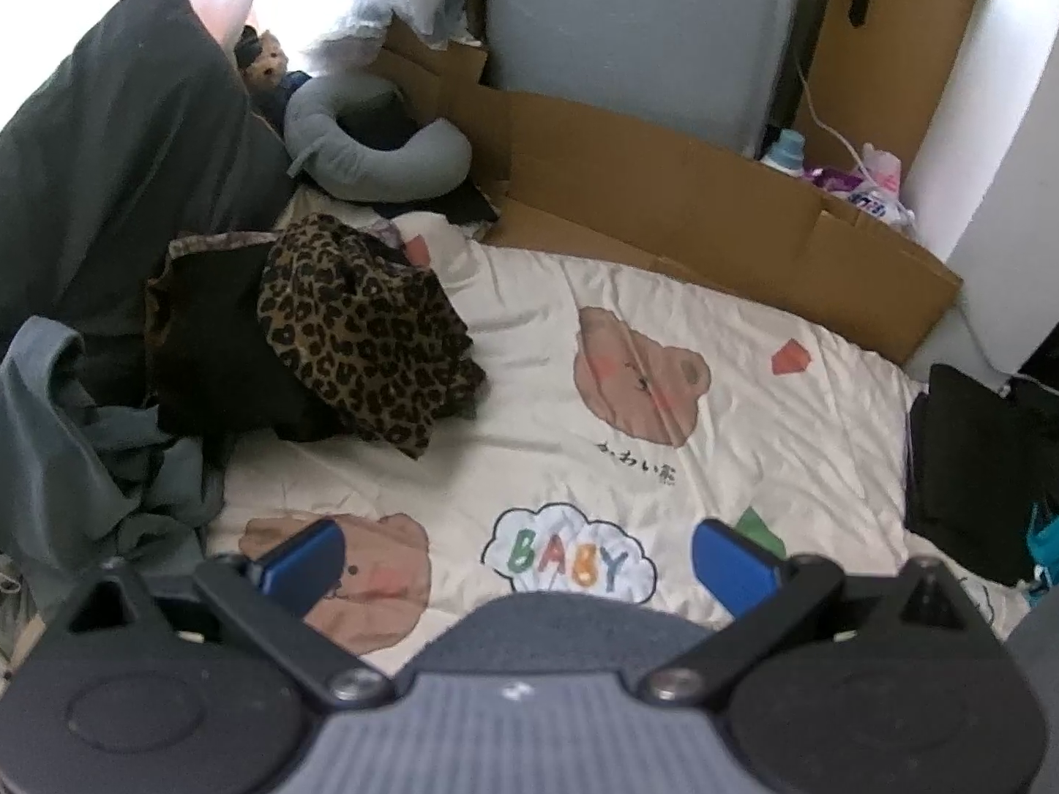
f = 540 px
- the leopard-print garment physical width: 17.0 centimetres
- which nearer the white sheet at pixel column 797, row 437 vs the grey U-shaped pillow: the white sheet
- the leopard-print garment depth (from camera): 49.7 centimetres
